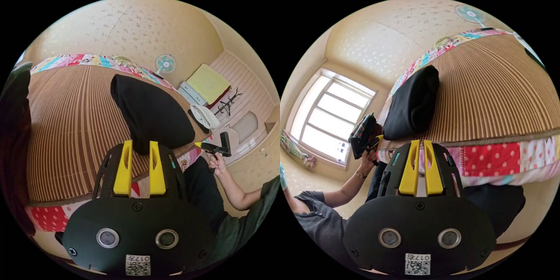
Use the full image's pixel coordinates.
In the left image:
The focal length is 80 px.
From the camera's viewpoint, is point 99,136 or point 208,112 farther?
point 208,112

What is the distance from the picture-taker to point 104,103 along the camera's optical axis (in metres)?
0.262

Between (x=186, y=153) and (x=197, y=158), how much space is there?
18.5 cm

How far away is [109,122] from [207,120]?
84.2cm

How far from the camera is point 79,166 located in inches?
5.46

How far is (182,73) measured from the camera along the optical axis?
5.045 feet

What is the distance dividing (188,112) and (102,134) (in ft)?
2.852

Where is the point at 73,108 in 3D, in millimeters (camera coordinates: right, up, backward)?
(-215, 107, -190)

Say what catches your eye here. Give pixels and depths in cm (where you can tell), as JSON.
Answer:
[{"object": "striped bed mat", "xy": [73, 122], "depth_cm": 17.2}, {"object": "coat rack", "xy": [227, 105]}, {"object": "black pants", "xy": [151, 113]}, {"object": "dresser", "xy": [192, 93], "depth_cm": 170.4}, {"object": "folded white cloth", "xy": [204, 116], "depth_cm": 63.7}, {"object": "fan", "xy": [165, 63]}]

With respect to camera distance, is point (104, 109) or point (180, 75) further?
point (180, 75)

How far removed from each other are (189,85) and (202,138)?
2021mm

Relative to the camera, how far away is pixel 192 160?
0.367 m

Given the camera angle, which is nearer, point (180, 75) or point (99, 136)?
point (99, 136)

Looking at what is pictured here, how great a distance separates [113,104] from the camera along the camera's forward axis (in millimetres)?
279

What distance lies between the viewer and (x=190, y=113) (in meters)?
0.761

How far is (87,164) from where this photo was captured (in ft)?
0.489

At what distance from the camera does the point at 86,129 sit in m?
0.183

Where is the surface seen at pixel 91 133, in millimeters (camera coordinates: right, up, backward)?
(-129, 23, -186)
